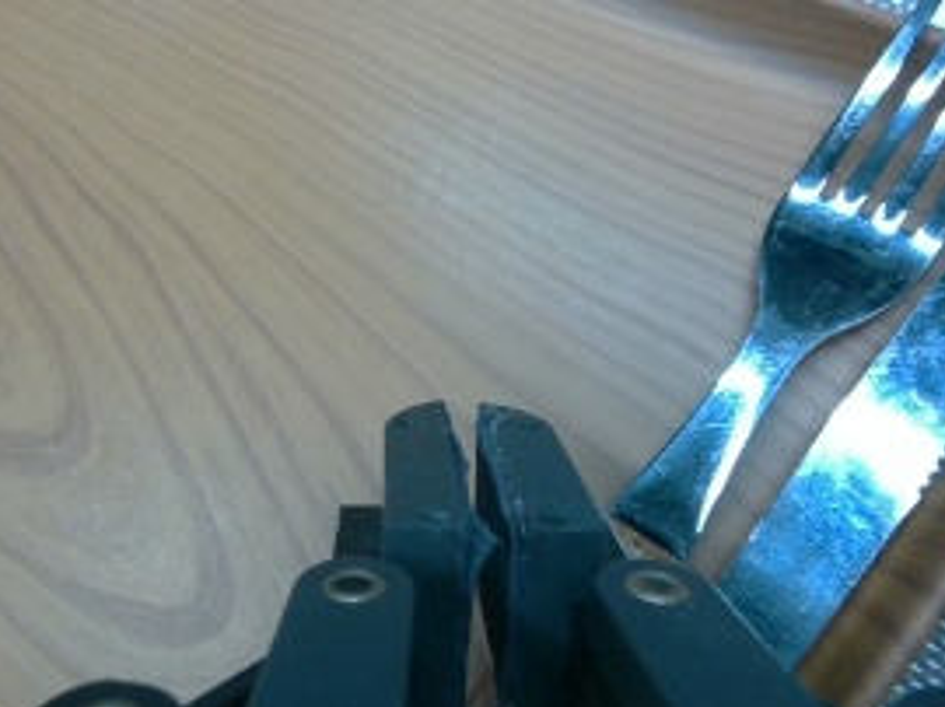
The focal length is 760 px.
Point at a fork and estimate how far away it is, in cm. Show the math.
Location: (848, 250)
Endpoints: (775, 210), (905, 293)
Size in the image = √((905 − 775)² + (293 − 210)²) = 154 px
Actual size ≈ 2.3 cm
Depth = focal length × actual size ÷ size in the image = 760 × 2.3 ÷ 154 = 11.4 cm
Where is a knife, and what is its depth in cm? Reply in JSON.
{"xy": [897, 428], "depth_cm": 10.9}
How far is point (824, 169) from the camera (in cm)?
12.1
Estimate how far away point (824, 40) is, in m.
0.128
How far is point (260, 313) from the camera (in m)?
0.141
